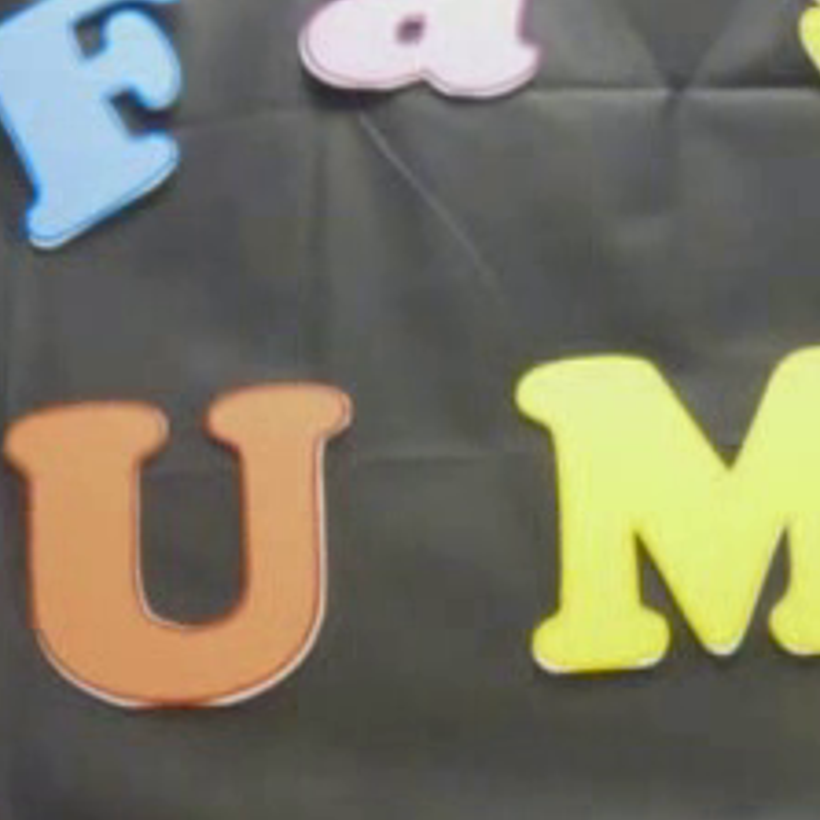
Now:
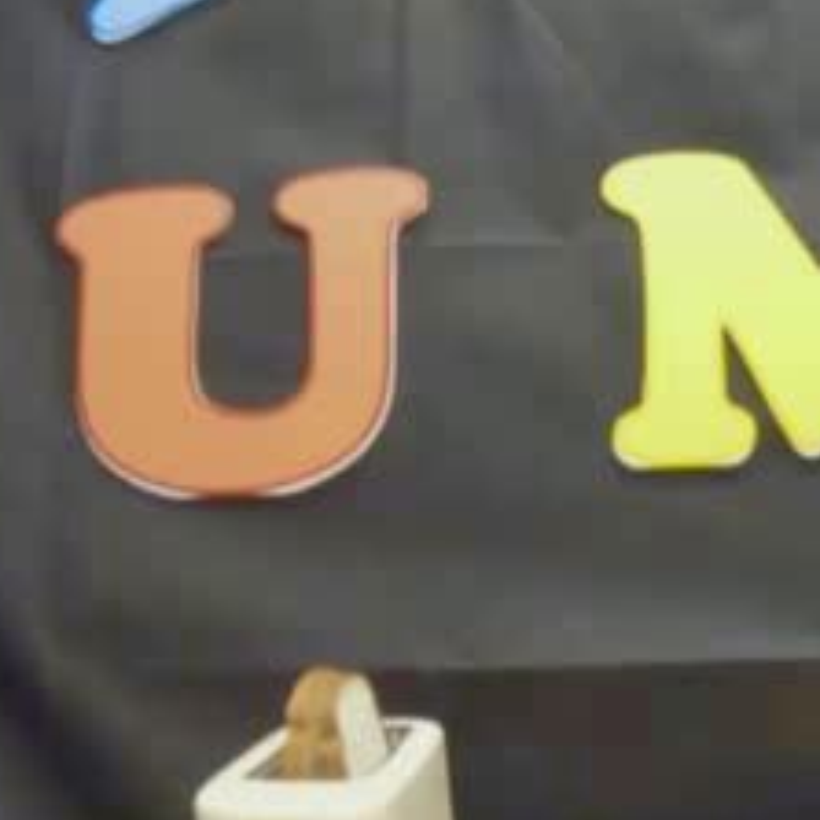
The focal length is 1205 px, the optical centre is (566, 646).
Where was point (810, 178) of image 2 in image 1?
[717, 375]
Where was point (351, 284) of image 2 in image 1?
[281, 500]
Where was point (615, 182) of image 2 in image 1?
[529, 389]
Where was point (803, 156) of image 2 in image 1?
[709, 352]
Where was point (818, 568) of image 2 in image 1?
[732, 758]
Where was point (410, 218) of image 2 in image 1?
[334, 433]
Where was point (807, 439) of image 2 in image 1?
[718, 637]
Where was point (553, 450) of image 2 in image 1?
[476, 657]
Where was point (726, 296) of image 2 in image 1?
[637, 500]
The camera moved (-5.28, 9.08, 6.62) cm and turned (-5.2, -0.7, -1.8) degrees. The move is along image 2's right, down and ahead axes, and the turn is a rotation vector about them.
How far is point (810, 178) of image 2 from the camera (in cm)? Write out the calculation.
Same point in image 1: (717, 375)
Lens distortion: too large to triangulate
Depth by eye ≈ 93.3 cm
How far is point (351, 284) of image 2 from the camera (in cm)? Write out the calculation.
Same point in image 1: (281, 500)
Lens distortion: too large to triangulate
Depth by eye ≈ 93.1 cm
